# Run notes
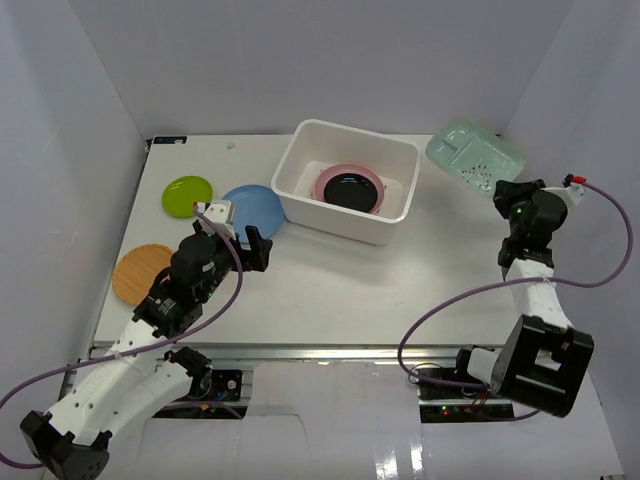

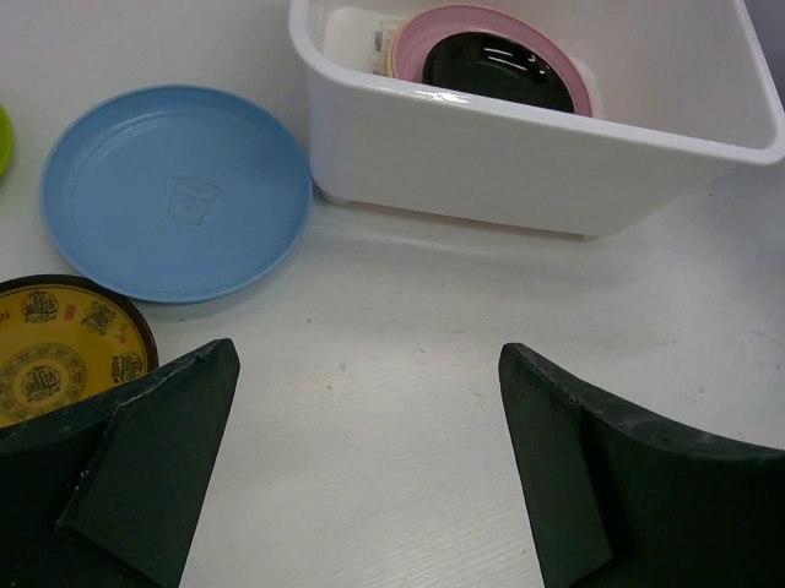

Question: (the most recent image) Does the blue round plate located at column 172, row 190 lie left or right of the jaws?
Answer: Left.

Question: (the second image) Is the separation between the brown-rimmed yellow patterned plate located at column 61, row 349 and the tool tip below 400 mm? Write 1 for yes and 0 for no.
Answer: 1

